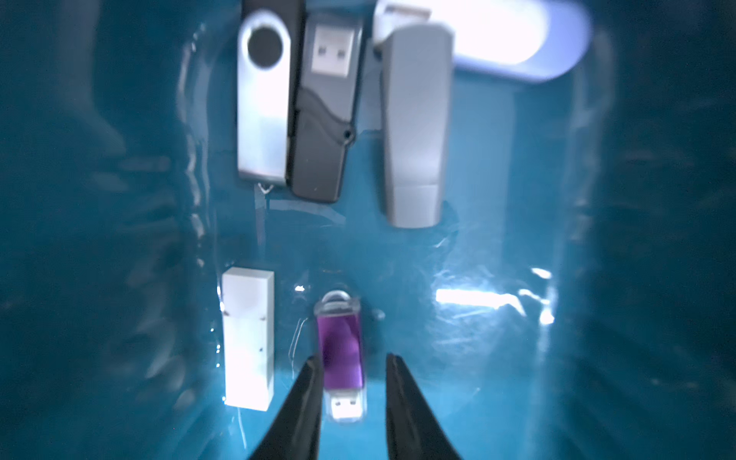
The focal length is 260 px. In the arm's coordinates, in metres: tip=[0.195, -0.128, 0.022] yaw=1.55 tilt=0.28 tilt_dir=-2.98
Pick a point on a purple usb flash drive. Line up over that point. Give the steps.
Purple usb flash drive: pixel (338, 309)
Spot straight below the gripper: (358, 363)
Offset right in the picture ≈ -0.008 m
Offset up in the picture ≈ 0.020 m
Picture right, in the arm's axes = (cos(yaw), sin(yaw)) = (cos(1.55), sin(1.55)) = (0.021, 1.000)
Picture up, in the arm's axes = (-sin(yaw), cos(yaw)) = (-1.000, 0.021)
Move = offset right · picture right + offset up · picture up = -0.008 · (0.021, 1.000) + 0.020 · (-1.000, 0.021) = (-0.020, -0.008) m
Goal = tip + move = (0.195, -0.128) + (-0.020, -0.008) = (0.175, -0.136) m
Length of the move = √((-0.020)² + (-0.008)²) = 0.022 m
Lined up to begin with (within 0.02 m)? 0.022 ≥ 0.02, so no
